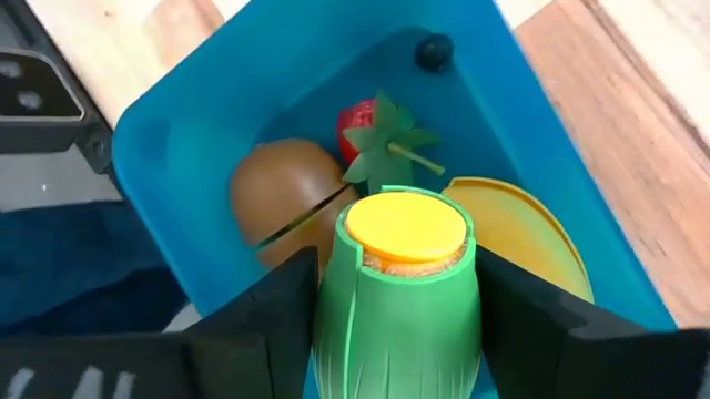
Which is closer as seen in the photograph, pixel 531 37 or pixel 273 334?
pixel 273 334

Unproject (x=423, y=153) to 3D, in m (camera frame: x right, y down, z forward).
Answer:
(0.027, -0.020, 0.157)

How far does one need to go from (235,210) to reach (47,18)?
18.2 centimetres

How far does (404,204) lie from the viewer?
88 millimetres

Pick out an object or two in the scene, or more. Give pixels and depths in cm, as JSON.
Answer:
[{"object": "red strawberry", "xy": [361, 122], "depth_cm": 13.4}, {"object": "brown round fruit", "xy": [282, 200], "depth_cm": 13.4}, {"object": "yellow banana", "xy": [521, 239], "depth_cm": 12.5}, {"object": "small dark berry", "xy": [432, 50], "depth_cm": 14.4}]

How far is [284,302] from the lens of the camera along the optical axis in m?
0.071

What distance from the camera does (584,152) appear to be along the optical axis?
14.5cm

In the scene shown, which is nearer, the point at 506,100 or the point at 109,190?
the point at 506,100

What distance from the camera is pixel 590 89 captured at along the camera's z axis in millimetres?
140

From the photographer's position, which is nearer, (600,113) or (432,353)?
(432,353)

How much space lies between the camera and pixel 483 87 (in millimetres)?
147

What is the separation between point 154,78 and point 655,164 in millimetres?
238

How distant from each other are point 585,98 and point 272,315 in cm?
14.3

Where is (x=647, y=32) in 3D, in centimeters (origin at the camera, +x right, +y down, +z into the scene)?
(10.6, -6.2, 13.2)

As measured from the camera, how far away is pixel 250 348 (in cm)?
5.4

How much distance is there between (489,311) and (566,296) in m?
0.019

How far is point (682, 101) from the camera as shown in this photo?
0.436 ft

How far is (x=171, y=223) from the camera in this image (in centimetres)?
13.0
